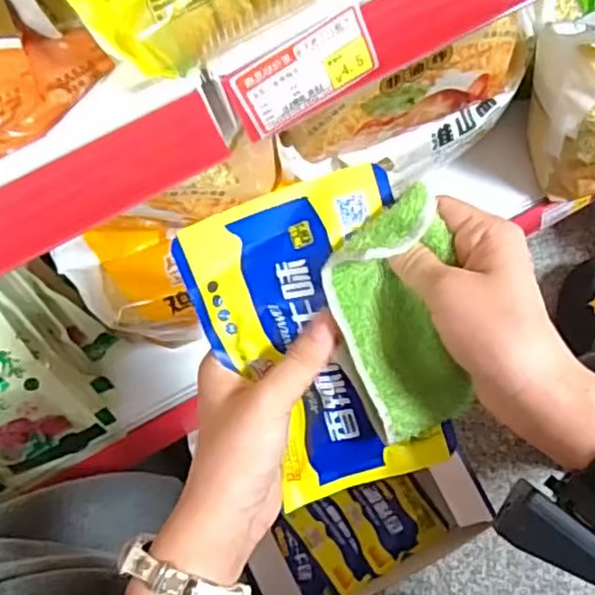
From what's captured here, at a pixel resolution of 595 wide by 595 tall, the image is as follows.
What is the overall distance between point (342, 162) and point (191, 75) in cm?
25.5

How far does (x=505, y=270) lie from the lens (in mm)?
295

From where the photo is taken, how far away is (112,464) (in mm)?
697

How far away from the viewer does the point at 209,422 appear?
0.325m

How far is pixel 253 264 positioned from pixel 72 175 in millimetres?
100

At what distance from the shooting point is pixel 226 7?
319 millimetres

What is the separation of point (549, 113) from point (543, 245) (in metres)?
0.225

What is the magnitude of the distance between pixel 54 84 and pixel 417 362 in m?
0.221

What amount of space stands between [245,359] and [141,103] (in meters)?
0.132

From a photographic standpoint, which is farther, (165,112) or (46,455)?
(46,455)

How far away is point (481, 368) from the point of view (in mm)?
286

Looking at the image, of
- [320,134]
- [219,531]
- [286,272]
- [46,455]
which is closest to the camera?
[219,531]

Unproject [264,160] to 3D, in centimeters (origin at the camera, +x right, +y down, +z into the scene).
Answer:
(-2.3, -10.4, 53.7)

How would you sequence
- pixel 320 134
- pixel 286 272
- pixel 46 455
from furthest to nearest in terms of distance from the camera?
pixel 46 455 → pixel 320 134 → pixel 286 272

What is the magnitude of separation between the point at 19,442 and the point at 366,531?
1.159 feet

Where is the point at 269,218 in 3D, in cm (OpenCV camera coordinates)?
(-1.2, -3.8, 34.3)

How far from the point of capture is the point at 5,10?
0.340 meters

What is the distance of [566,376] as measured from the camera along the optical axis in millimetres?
272

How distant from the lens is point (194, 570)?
301 millimetres

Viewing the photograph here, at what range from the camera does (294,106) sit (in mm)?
365

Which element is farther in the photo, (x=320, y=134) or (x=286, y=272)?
(x=320, y=134)

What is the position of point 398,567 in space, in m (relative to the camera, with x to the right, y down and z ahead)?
(0.109, 0.290, 0.678)
